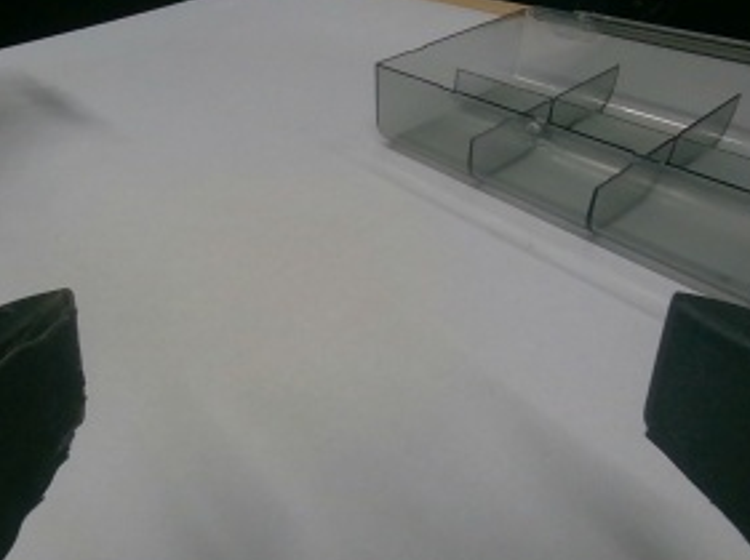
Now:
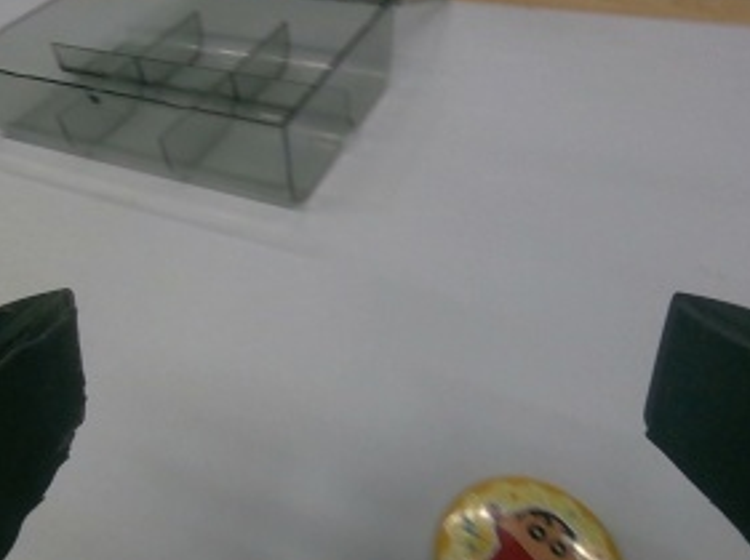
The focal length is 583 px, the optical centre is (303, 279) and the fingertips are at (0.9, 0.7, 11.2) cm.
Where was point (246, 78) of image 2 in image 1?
[688, 144]
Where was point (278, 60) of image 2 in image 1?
[712, 133]
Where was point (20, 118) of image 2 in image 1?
[405, 132]
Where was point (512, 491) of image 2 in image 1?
out of view
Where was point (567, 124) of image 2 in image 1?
out of view
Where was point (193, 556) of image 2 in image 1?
out of view
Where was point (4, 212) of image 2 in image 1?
[384, 219]
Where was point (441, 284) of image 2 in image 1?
out of view
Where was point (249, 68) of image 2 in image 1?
[691, 134]
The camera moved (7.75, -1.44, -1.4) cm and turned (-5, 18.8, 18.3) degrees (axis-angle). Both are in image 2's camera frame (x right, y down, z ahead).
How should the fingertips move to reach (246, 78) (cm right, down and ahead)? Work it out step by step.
In image 1: (688, 144)
Lens distortion: small
Without the rotation = (688, 144) rotated by (5, -18.8, -18.3) degrees = (405, 35)
Shift in x = 405 - 246 = 159 px
Pixels from centre = 405 - 303 = 102 px
Depth = (focal length · move right - pixels from centre · move ahead) / shift = (583 · 7.75 - 102 · (-1.4)) / 159 = (4518.25 - (-142.8)) / 159 = 4661.05 / 159 = 29.3 cm
Right of the camera = (x - centre x) · depth / focal length = (246 - 303) · 29.3 / 583 = -2.9 cm
Down from the camera = (y - centre y) · depth / focal length = (78 - 279) · 29.3 / 583 = -10.1 cm
Offset = (right, down, depth) - fingertips = (-2.9, -10.1, 29.3) - (0.9, 0.7, 11.2) = (-3.8, -10.8, 18.1) cm
If I closed now, would that point be between the fingertips? no
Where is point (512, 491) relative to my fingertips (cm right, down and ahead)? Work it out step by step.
In image 1: out of view, so can't triangulate
Depth by eye ≈ 15.5 cm
Right of the camera = (x - centre x) · depth / focal length = (512 - 303) · 15.5 / 583 = 5.6 cm
Down from the camera = (y - centre y) · depth / focal length = (491 - 279) · 15.5 / 583 = 5.6 cm
Offset = (right, down, depth) - fingertips = (5.6, 5.6, 15.5) - (0.9, 0.7, 11.2) = (4.7, 4.9, 4.3) cm
If I closed now, would that point be between the fingertips? no
